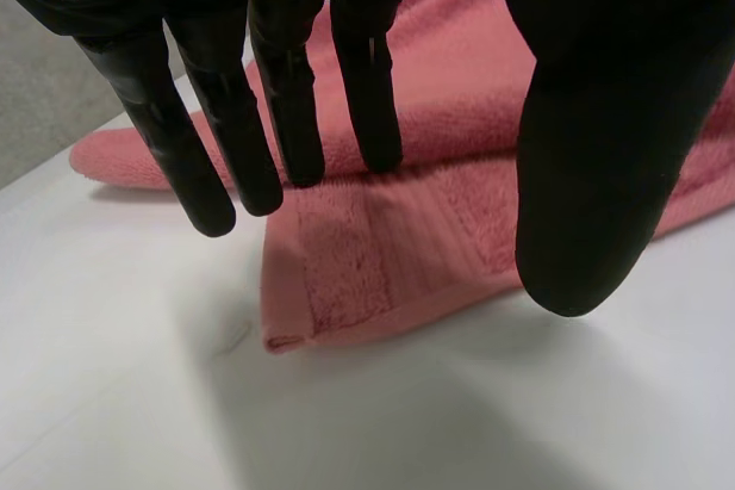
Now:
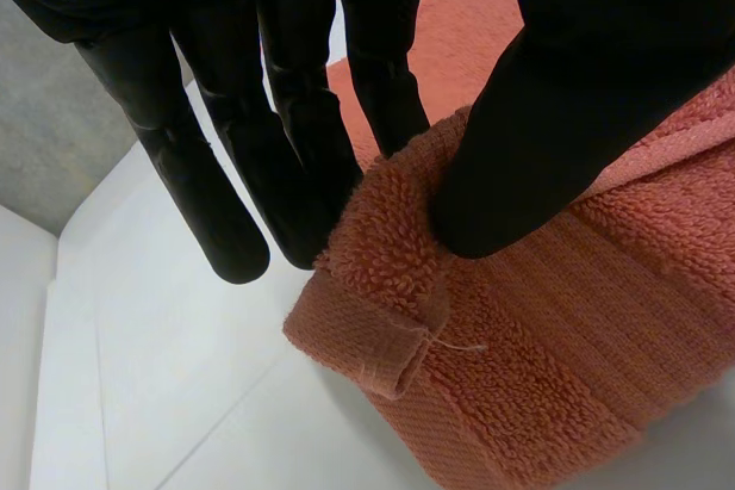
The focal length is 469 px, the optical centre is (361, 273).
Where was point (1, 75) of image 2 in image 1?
out of view
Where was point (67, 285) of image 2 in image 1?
out of view
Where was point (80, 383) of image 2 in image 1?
out of view
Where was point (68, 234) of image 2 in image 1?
out of view
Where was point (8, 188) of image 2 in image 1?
out of view
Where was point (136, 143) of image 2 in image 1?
[24, 175]
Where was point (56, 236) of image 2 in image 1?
out of view
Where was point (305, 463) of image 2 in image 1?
out of view
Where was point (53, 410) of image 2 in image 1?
out of view
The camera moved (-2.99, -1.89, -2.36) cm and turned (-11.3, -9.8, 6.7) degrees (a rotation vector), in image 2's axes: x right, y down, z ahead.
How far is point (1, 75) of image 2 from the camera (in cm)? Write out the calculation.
In image 1: out of view, so can't triangulate
Depth by eye ≈ 54.6 cm
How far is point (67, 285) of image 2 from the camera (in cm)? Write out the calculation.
In image 1: out of view, so can't triangulate
Depth by eye ≈ 47.8 cm
